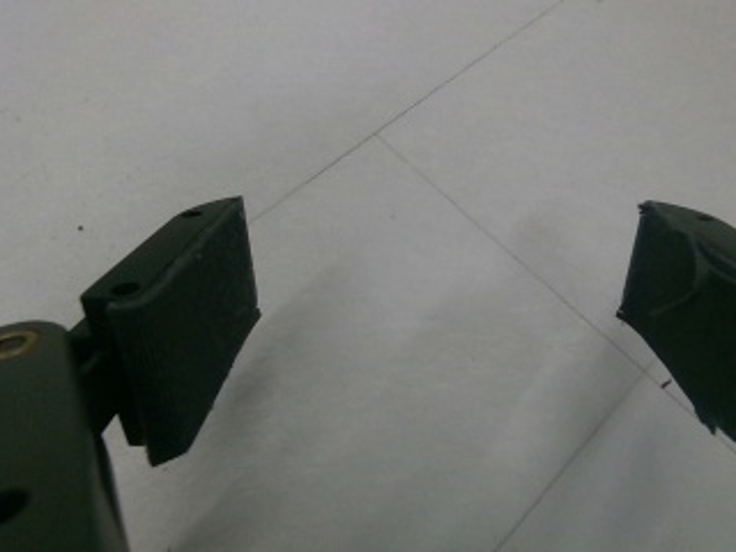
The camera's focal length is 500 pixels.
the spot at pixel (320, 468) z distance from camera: 0.10 metres
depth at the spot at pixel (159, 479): 0.10 metres
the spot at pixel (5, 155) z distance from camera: 0.14 metres
